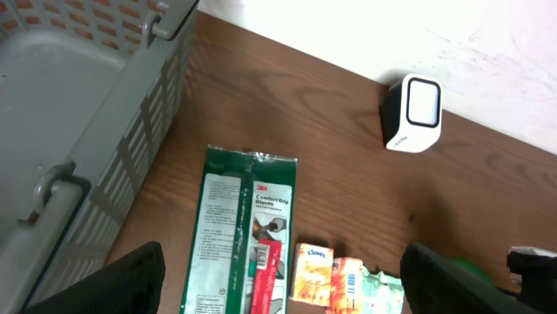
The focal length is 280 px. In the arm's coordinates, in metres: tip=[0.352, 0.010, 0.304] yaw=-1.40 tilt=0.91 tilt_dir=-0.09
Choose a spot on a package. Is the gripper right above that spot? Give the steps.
Package: at (248, 180)
Going straight down, the gripper lands at: (205, 273)
Gap right in the picture ≈ 0.050 m
Gap up in the picture ≈ 0.130 m
Picture right, in the arm's axes = (cos(yaw), sin(yaw)) = (cos(-1.40), sin(-1.40)) = (0.170, -0.985)
Picture up, in the arm's axes = (-sin(yaw), cos(yaw)) = (0.985, 0.170)
Move = gap right · picture right + gap up · picture up = 0.050 · (0.170, -0.985) + 0.130 · (0.985, 0.170) = (0.137, -0.027) m
Goal = tip + move = (0.352, 0.010) + (0.137, -0.027) = (0.489, -0.017) m
Length of the move = √(0.137² + (-0.027)²) = 0.140 m
Lined up (within 0.02 m)? 0.140 ≥ 0.02, so no
